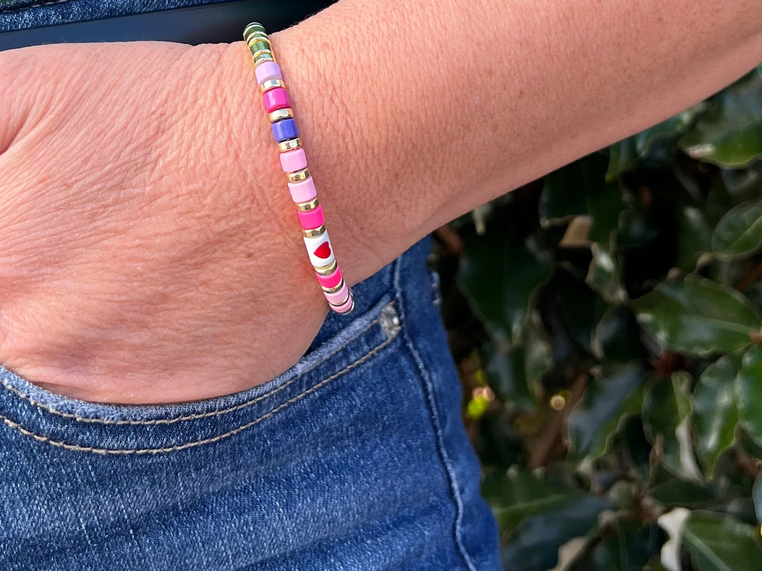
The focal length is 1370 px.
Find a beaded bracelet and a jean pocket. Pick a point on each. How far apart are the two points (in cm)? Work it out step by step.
Beaded bracelet: at (298, 171), depth ≈ 26.5 cm
Jean pocket: at (91, 415), depth ≈ 26.7 cm
Difference across the image ≈ 6.2 cm
Depth difference = 26.7 − 26.5 = 0.2 cm
Straight-line distance = √(difference across the image² + depth difference²) = √(6.2² + 0.2²) = 6.2 cm
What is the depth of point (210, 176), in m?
0.27
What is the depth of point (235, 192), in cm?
26.9
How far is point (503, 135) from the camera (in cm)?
28.1
